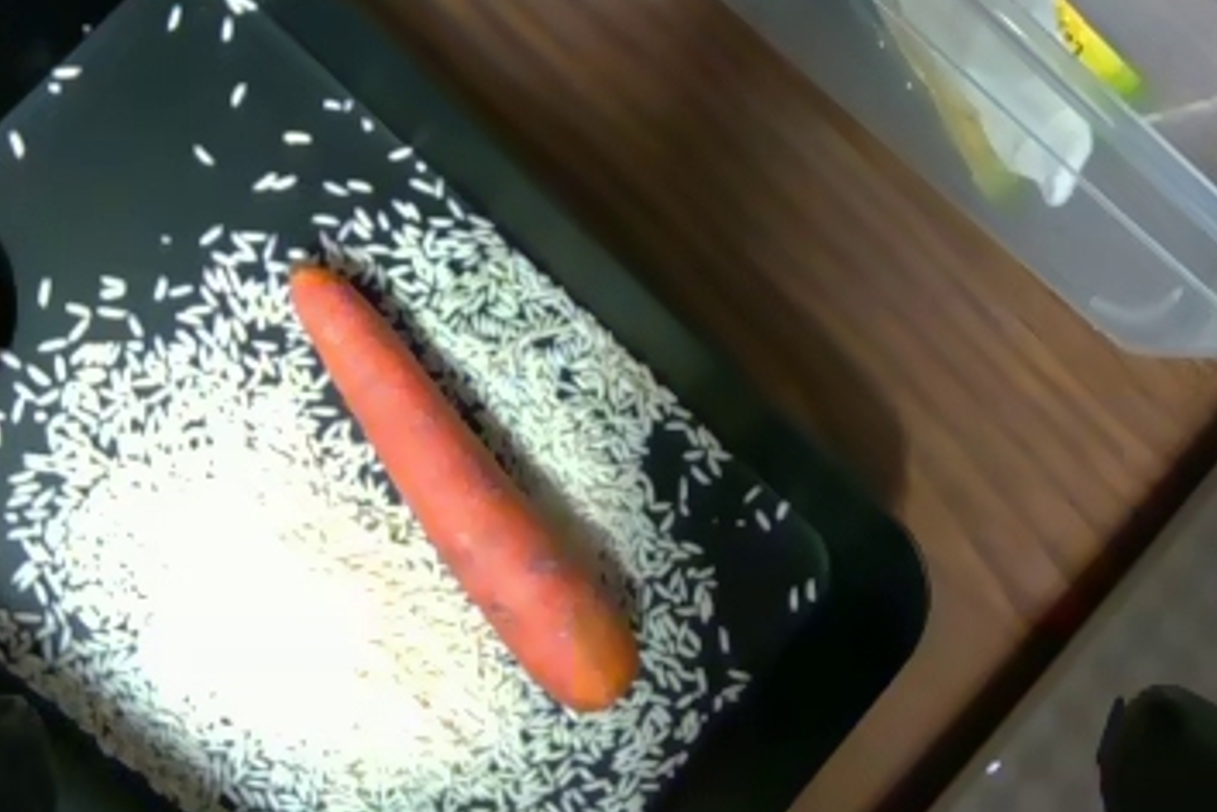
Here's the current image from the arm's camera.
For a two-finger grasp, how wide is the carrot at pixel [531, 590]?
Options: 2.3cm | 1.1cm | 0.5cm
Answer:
2.3cm
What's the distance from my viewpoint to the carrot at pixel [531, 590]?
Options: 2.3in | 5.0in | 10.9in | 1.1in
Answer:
10.9in
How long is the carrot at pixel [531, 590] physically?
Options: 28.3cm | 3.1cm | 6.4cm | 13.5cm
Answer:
13.5cm
